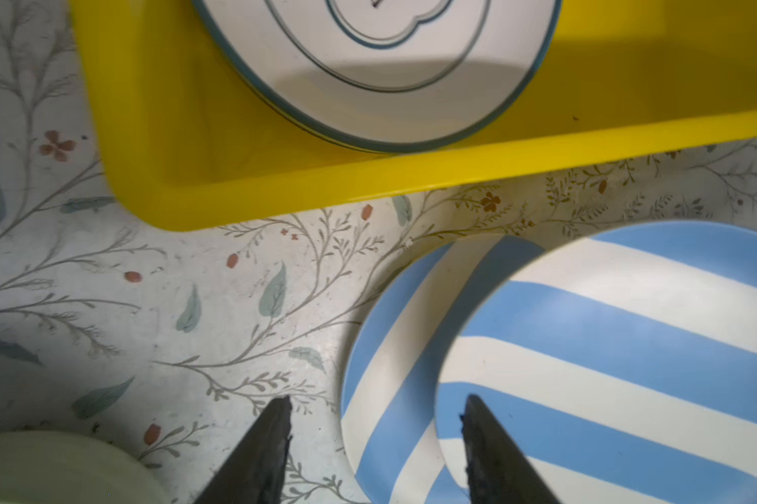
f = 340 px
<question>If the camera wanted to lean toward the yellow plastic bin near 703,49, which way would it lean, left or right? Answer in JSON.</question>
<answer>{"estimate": "right"}</answer>
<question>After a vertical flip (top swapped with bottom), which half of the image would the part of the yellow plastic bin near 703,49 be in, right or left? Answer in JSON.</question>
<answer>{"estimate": "right"}</answer>
